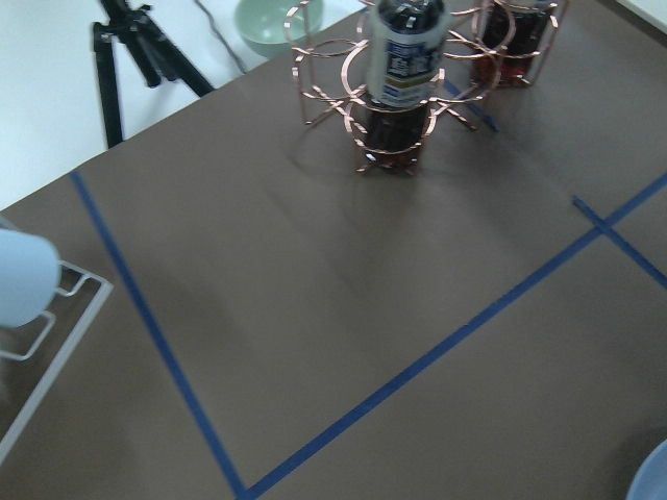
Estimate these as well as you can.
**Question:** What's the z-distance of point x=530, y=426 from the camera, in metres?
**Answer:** About 0.403 metres.

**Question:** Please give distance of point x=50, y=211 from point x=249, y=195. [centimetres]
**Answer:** About 22.8 centimetres.

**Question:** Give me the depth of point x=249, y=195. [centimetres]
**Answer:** About 52.5 centimetres.

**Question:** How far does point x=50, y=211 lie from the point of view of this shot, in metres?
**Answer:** About 0.544 metres.

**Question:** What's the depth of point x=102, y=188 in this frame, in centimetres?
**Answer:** About 55.0 centimetres.

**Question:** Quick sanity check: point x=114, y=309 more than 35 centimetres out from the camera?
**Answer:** Yes.

